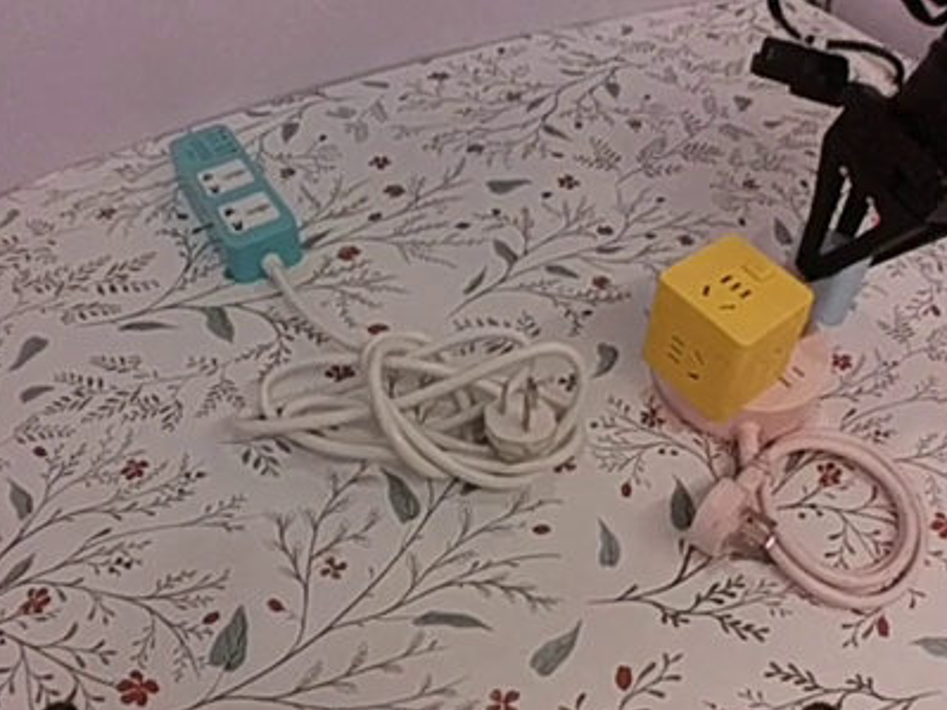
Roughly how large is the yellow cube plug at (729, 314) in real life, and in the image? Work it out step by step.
Real size: about 8.2 cm
Edge pixels: (673, 390), (769, 260)
Apparent size = sqrt((769 - 673)^2 + (390 - 260)^2) = 162 px
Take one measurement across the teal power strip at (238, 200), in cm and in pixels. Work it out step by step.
Real size: about 5.5 cm
Edge pixels: (199, 223), (269, 183)
Apparent size = sqrt((269 - 199)^2 + (223 - 183)^2) = 81 px
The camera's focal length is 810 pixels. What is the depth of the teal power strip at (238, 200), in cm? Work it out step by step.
Depth = focal length * real size / apparent size = 810 * 5.5 / 81 = 55.0 cm
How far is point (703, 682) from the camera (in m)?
0.324
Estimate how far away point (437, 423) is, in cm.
42.1
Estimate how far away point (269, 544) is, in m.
0.381
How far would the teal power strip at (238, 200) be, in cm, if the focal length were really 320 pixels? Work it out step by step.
Depth = focal length * real size / apparent size = 320 * 5.5 / 81 = 21.7 cm
